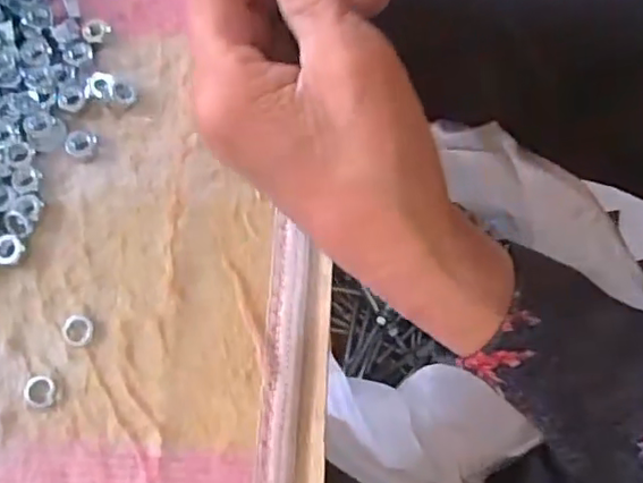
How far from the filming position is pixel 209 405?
27.1 centimetres

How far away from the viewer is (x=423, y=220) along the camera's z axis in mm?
204

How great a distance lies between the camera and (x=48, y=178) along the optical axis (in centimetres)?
30.6

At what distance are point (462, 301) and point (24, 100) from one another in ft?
0.740

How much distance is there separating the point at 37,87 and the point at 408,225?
20.4cm

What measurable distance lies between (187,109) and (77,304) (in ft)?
0.340

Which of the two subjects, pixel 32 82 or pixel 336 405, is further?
pixel 336 405

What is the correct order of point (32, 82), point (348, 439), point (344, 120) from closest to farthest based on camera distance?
1. point (344, 120)
2. point (32, 82)
3. point (348, 439)

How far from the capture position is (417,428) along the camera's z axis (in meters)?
0.385

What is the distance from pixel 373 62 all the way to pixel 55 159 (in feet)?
0.595

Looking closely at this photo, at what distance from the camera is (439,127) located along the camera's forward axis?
0.459 m

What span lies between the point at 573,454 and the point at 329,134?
14.4 cm

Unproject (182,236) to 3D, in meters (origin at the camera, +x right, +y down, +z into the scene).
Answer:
(-0.062, -0.002, 0.294)

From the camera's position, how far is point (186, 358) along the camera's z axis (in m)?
0.278

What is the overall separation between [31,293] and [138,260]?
4.8cm

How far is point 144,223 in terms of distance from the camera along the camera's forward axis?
0.299 m

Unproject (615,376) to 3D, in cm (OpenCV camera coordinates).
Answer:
(10.1, 4.7, 22.6)

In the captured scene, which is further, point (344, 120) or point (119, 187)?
point (119, 187)

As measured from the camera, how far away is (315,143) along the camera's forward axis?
0.198 m

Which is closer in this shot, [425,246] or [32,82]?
[425,246]

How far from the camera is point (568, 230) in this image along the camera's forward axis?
1.454ft

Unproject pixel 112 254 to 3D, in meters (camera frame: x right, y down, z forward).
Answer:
(-0.093, 0.006, 0.296)

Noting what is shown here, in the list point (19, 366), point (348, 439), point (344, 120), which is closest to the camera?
point (344, 120)
